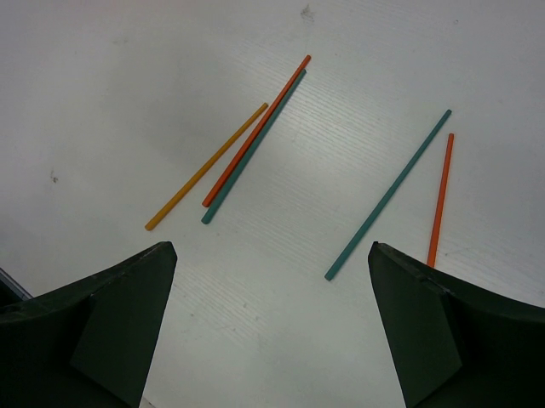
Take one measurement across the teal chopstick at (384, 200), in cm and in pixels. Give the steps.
True size: about 18.6 cm
Opposite edges: (327, 279), (450, 112)
Size in pixels = sqrt((450 - 327)^2 + (279 - 112)^2) = 207 px
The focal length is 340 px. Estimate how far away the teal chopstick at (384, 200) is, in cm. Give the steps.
Distance = focal length * true size / size in pixels = 340 * 18.6 / 207 = 30.6 cm
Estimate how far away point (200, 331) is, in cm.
34.4
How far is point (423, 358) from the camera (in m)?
0.093
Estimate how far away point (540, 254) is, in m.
0.268
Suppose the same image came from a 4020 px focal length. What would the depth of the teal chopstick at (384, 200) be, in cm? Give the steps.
Distance = focal length * true size / size in pixels = 4020 * 18.6 / 207 = 361.2 cm
